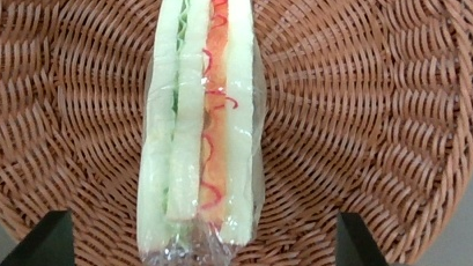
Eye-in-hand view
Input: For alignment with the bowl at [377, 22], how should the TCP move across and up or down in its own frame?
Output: 9.5 cm right and 6.5 cm up.
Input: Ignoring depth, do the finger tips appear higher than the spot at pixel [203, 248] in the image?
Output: Yes.
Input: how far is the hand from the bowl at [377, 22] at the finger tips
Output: 16.7 cm.
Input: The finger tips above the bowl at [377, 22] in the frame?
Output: No.
